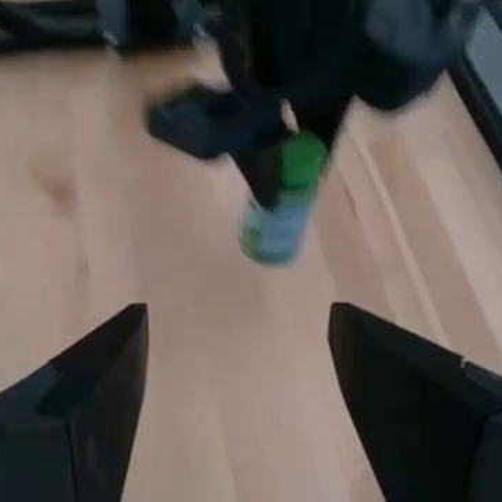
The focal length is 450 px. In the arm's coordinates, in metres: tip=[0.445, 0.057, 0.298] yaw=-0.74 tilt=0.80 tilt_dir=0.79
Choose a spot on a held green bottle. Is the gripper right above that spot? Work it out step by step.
Held green bottle: at (280, 207)
Going straight down, the gripper lands at: (193, 425)
Error right in the image: about 0.057 m
Error up in the image: about 0.136 m
Image right, in the arm's axes = (cos(yaw), sin(yaw)) = (cos(-0.74), sin(-0.74)) = (0.738, -0.674)
Image up, in the arm's axes = (-sin(yaw), cos(yaw)) = (0.674, 0.738)
Move = error right * image right + error up * image up = 0.057 * (0.738, -0.674) + 0.136 * (0.674, 0.738) = (0.134, 0.062) m
Goal = tip + move = (0.445, 0.057) + (0.134, 0.062) = (0.579, 0.119) m
Length of the move = sqrt(0.134^2 + 0.062^2) = 0.148 m
Lined up (within 0.02 m)? 0.148 >= 0.02, so no
